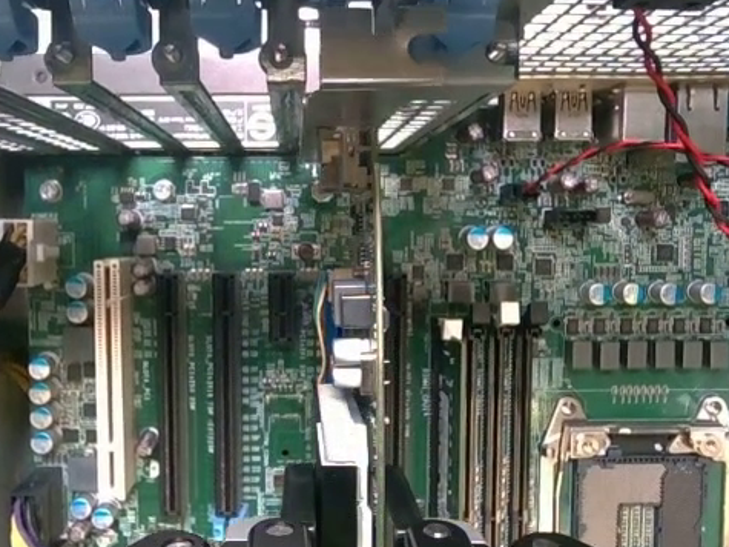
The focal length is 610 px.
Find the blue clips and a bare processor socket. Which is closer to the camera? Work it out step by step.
Blue clips: pixel (102, 6), depth ≈ 10.0 cm
Bare processor socket: pixel (645, 498), depth ≈ 22.8 cm
Comparison: 10.0 < 22.8
Closer: blue clips
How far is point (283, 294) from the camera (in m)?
0.220
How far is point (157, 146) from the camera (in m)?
0.208
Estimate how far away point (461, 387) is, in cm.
22.3
